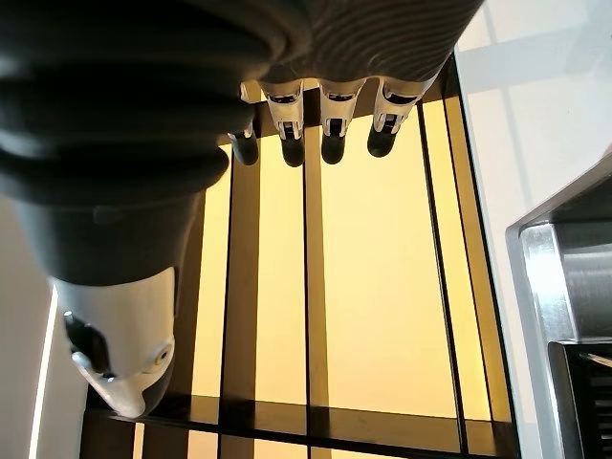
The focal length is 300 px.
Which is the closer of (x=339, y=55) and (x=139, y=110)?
(x=139, y=110)

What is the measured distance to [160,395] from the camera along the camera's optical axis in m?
0.09

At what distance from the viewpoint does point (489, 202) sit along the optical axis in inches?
14.58

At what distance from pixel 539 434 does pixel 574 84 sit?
32.2 centimetres

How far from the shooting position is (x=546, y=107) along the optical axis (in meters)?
0.26

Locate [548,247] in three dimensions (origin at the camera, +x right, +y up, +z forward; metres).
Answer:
(0.249, -0.005, 0.292)

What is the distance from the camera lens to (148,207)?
0.05 meters

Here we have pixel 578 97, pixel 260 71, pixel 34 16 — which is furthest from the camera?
pixel 578 97

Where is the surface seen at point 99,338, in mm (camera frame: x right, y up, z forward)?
(-39, -20, 62)

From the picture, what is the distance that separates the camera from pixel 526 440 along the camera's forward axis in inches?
12.49

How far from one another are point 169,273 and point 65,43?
0.04 m

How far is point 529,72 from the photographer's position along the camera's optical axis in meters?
0.28

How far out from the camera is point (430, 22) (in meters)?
0.06

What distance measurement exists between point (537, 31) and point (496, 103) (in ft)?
0.25

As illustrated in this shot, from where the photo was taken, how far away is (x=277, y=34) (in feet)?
0.18

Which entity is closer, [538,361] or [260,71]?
[260,71]

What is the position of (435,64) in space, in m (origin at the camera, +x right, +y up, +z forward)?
(0.039, 0.047, 0.081)

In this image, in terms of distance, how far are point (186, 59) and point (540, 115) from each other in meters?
0.34

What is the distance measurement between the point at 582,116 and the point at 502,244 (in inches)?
6.07

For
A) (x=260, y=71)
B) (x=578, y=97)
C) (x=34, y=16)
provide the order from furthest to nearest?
1. (x=578, y=97)
2. (x=260, y=71)
3. (x=34, y=16)

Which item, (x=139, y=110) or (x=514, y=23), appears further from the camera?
(x=514, y=23)

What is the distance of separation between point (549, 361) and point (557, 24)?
1.001ft

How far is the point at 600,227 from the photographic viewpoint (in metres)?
0.23
